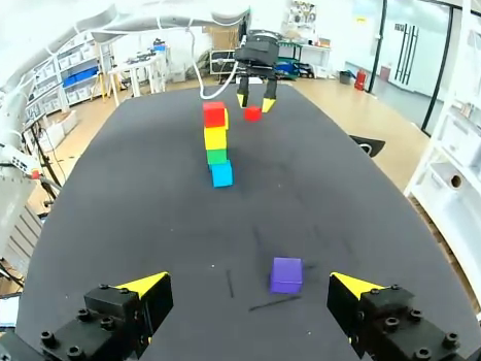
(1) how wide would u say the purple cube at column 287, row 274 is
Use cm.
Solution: 3.3 cm
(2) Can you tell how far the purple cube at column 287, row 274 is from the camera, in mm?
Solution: 209 mm
